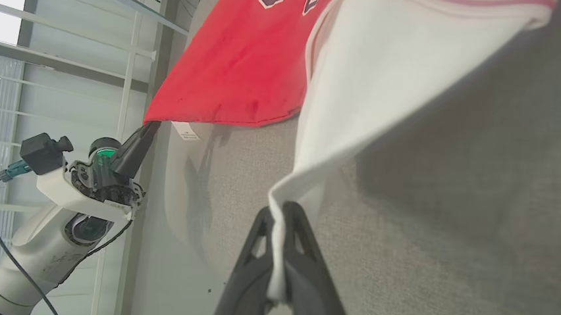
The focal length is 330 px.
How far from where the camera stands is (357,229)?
0.653ft

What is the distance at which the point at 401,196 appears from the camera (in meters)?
0.17

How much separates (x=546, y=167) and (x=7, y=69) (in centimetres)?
191.1

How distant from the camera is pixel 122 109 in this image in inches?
66.44

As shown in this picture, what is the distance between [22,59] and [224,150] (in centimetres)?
159.9

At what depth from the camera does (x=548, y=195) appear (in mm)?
121

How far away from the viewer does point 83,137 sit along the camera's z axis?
1.61 meters

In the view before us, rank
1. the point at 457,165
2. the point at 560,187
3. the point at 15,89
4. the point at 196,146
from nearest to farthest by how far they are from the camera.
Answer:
the point at 560,187, the point at 457,165, the point at 196,146, the point at 15,89

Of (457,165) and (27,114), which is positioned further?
(27,114)

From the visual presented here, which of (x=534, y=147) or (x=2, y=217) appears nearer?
(x=534, y=147)

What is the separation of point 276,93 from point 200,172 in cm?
24.2

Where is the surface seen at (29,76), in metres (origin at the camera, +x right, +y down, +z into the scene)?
(-1.176, -0.380, 1.464)

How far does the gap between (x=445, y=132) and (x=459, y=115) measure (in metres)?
0.01

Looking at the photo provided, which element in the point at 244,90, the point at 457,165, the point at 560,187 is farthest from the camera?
the point at 244,90

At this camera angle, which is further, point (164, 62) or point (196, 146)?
point (164, 62)

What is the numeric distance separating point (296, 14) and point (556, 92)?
0.631ft

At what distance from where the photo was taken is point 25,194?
1.50 metres

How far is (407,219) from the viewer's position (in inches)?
6.70

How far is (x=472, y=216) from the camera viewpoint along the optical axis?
0.469ft

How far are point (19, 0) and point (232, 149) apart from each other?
1676mm

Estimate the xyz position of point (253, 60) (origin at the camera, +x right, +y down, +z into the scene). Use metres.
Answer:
(-0.026, -0.092, 0.305)

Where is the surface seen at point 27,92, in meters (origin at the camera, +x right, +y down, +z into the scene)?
(-1.188, -0.307, 1.469)

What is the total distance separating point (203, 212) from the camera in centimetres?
44.9
